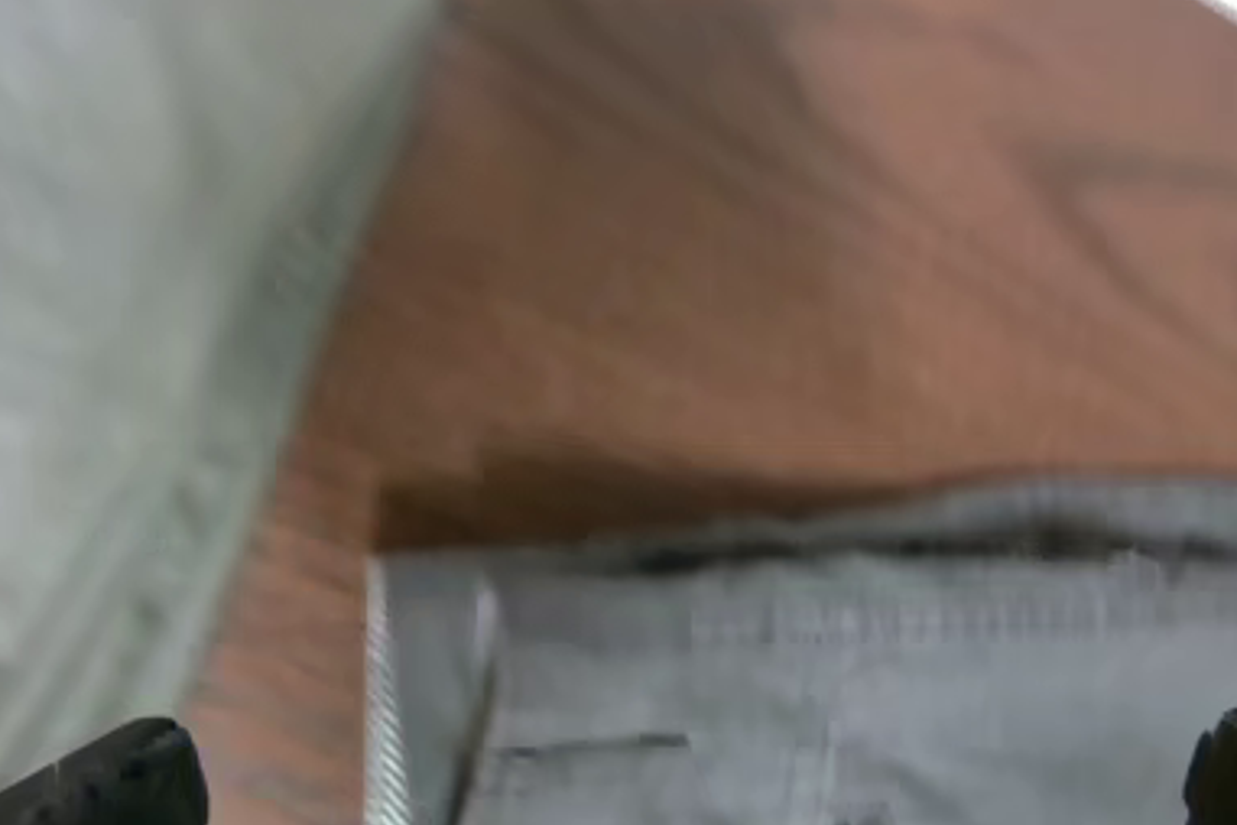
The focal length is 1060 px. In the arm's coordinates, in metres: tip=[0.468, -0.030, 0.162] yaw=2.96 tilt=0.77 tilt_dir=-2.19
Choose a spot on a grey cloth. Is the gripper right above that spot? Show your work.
Grey cloth: at (37, 66)
Spot straight below the gripper: (421, 687)
Gap right in the image ≈ -0.089 m
Gap up in the image ≈ 0.123 m
Image right, in the arm's axes = (cos(yaw), sin(yaw)) = (cos(2.96), sin(2.96)) = (-0.984, 0.181)
Image up, in the arm's axes = (-sin(yaw), cos(yaw)) = (-0.181, -0.984)
Move = gap right · image right + gap up · image up = -0.089 · (-0.984, 0.181) + 0.123 · (-0.181, -0.984) = (0.065, -0.137) m
Target = tip + move = (0.468, -0.030) + (0.065, -0.137) = (0.533, -0.167) m
Distance to move = √(0.065² + (-0.137)²) = 0.152 m
Lined up (within 0.02 m)? 0.152 ≥ 0.02, so no
